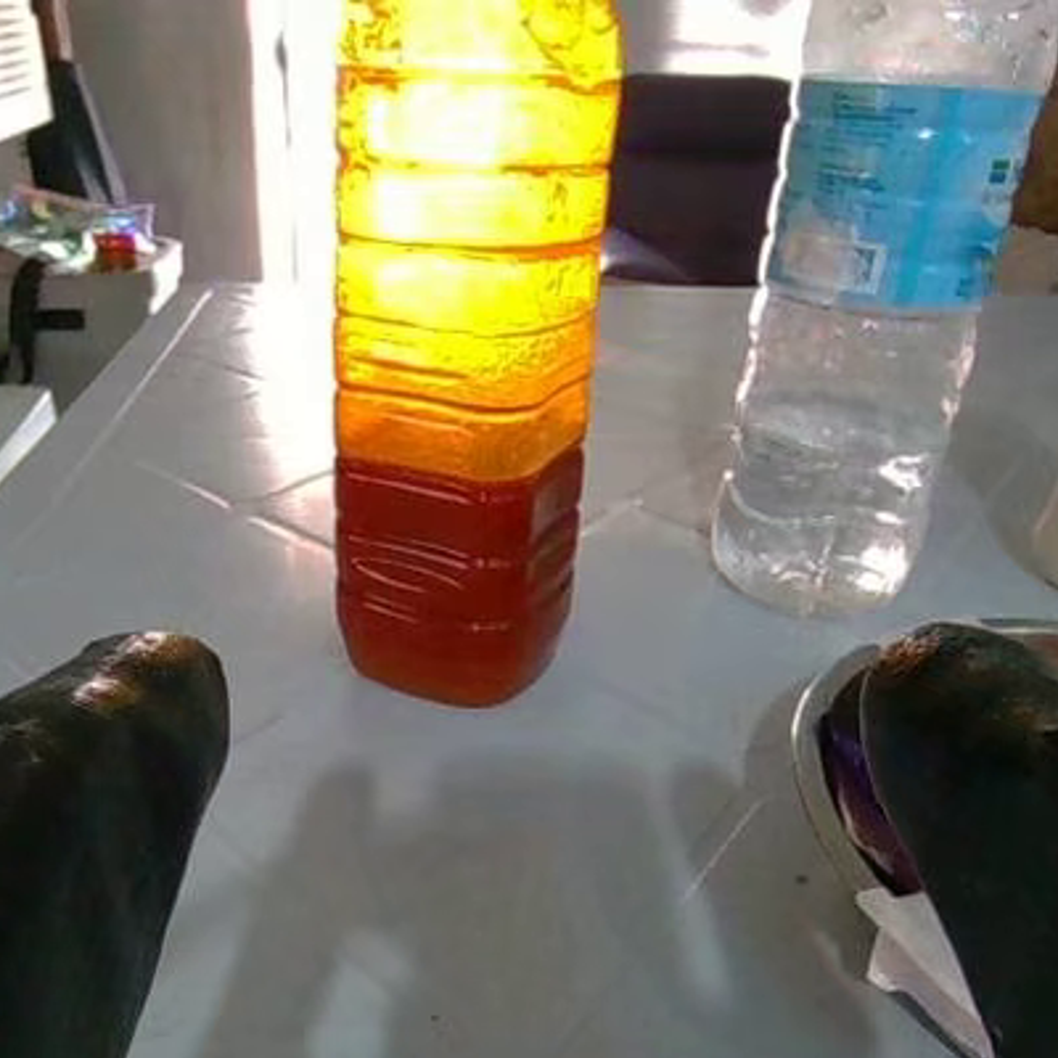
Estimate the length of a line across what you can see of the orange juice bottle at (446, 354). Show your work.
Actual size: about 6.0 cm
Edges: (334, 354), (593, 354)
Apparent size = 593 - 334 = 259 px
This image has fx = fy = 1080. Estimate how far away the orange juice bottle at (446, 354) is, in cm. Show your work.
Depth = focal length * actual size / apparent size = 1080 * 6.0 / 259 = 25.0 cm
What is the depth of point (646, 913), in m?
0.219
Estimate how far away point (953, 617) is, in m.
0.337
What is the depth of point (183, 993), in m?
0.197
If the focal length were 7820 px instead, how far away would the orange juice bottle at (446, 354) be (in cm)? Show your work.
Depth = focal length * actual size / apparent size = 7820 * 6.0 / 259 = 181.2 cm
